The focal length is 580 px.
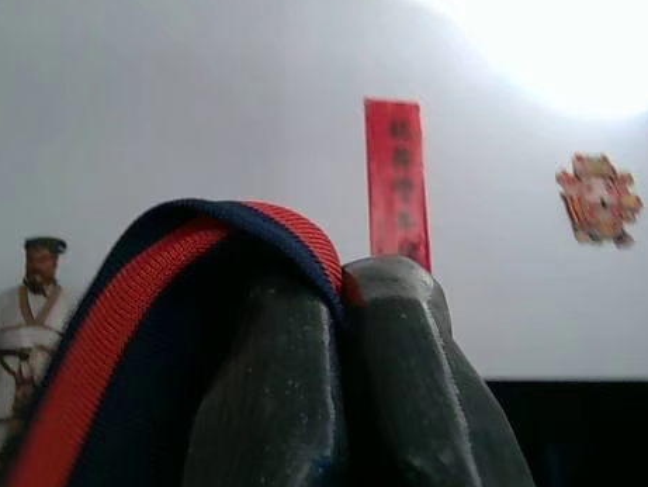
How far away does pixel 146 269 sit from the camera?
0.08m

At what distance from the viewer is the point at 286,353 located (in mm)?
61

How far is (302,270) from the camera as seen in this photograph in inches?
2.89

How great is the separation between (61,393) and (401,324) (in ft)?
0.15

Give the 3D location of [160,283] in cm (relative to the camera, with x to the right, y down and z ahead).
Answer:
(-2.2, 0.6, 7.7)

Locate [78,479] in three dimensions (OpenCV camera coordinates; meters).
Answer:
(-0.032, 0.031, 0.073)

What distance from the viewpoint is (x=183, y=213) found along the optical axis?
0.08 metres

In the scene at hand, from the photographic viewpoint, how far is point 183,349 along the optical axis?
0.264 ft

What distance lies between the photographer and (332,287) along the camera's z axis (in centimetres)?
7.4

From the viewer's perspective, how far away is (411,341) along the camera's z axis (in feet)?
0.21

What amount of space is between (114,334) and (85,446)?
0.050ft

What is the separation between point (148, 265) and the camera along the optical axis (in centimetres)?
7.8

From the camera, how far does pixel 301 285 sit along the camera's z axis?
0.239 ft

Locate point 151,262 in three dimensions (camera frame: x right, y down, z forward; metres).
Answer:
(-0.024, 0.003, 0.078)
